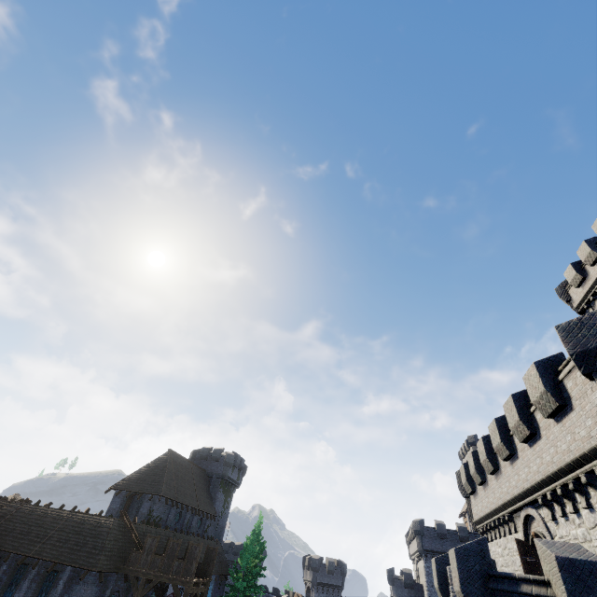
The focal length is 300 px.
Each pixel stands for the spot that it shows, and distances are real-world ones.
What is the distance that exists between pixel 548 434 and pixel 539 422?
666 millimetres

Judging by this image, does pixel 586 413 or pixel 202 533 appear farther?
pixel 202 533

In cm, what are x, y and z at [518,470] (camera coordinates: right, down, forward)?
(1104, 865, 1500)

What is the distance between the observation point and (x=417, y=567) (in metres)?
49.2

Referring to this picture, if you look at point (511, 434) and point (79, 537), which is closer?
point (511, 434)

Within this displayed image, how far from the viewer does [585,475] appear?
33.7 ft

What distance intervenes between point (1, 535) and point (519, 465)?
3988 cm

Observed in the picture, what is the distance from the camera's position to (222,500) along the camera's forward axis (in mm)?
47188

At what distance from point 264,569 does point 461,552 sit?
1852 inches

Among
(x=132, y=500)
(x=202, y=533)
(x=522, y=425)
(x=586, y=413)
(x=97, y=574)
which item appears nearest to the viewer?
(x=586, y=413)

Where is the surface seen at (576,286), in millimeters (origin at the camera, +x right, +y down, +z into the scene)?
(24078, -1008, 25812)

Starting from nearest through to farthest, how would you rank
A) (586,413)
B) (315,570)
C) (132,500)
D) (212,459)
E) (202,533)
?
(586,413)
(132,500)
(202,533)
(212,459)
(315,570)

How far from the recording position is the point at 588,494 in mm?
10594

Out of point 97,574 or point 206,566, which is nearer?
point 97,574

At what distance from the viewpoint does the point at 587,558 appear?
9031 mm

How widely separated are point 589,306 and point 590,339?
2197 centimetres

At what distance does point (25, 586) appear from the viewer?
22.4m

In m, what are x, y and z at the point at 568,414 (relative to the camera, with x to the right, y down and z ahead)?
(9.86, 4.24, 10.90)

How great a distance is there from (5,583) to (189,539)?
17.6m

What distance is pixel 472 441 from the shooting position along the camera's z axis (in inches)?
2232

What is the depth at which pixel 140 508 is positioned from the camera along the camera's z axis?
109 feet

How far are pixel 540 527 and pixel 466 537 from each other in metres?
40.6

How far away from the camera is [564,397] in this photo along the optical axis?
11.1 m
